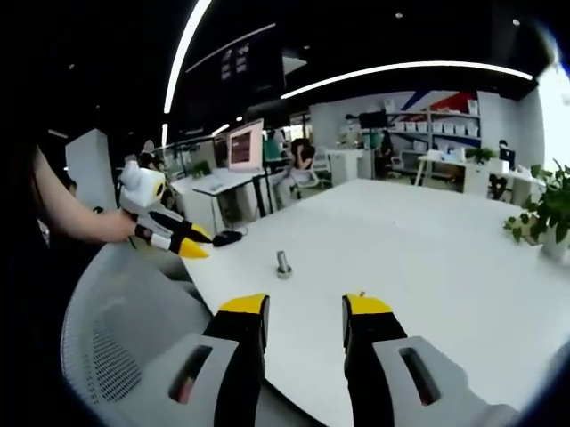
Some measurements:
How far away from the viewer does point (419,143) sit? [feet] Number only.
13.5

Ranking point (411,148) and point (336,102) by distance from the camera, which comes out farther?
point (336,102)

what is distance of point (281,185) to the camera
[feet] Number only.
8.6

What distance separates point (310,178) from the camera? [feet] Number only.
9.1

